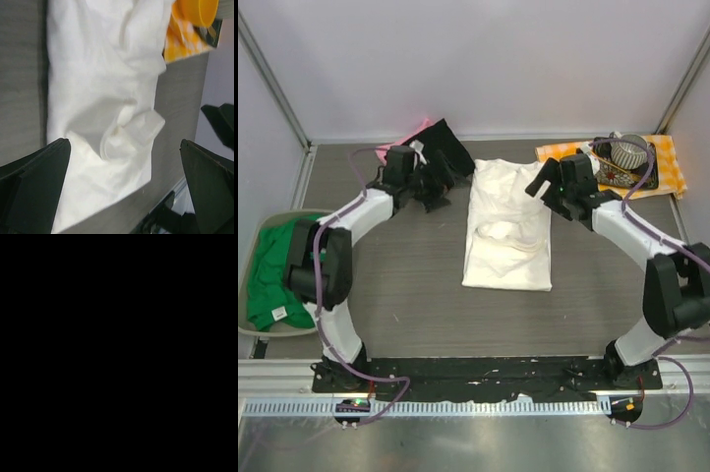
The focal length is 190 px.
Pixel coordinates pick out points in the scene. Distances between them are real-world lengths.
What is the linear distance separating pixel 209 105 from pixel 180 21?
216mm

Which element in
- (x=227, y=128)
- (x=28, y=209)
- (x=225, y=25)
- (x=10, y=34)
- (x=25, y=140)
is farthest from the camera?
(x=225, y=25)

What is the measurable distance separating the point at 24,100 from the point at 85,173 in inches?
5.40

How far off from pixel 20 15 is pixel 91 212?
28.5 cm

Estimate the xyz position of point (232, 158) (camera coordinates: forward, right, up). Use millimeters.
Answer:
(681, 429, -155)

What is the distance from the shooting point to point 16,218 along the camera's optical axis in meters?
0.08

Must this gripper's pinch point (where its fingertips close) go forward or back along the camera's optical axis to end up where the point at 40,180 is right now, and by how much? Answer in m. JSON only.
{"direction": "back", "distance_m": 0.049}

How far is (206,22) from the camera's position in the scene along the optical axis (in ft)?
1.35

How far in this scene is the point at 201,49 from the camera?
533mm

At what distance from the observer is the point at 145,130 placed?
35.7 centimetres

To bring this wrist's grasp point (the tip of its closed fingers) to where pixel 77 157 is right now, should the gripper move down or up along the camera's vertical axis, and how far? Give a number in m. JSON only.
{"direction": "down", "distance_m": 0.037}

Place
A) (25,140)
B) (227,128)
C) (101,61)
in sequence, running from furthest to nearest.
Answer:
(227,128) > (101,61) > (25,140)

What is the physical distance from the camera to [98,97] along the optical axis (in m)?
0.27

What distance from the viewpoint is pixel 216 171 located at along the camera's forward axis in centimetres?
8.6

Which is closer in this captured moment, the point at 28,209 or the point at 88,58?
the point at 28,209

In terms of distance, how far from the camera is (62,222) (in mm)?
274

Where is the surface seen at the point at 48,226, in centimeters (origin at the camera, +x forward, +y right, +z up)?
(11.1, -3.9, -6.3)

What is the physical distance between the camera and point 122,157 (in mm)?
318

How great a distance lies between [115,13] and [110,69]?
0.250ft

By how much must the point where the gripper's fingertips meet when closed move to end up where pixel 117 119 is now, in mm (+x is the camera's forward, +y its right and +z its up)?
(159, -5, 15)

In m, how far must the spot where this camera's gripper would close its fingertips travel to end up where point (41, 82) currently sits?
0.13

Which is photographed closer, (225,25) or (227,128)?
(227,128)

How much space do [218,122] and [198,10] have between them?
0.23 metres

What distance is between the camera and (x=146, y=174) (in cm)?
40.8

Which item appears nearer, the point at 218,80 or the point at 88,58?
the point at 88,58

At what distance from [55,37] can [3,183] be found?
0.18 m

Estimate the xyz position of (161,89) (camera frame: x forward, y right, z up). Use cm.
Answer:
(44.2, 10.5, 6.4)
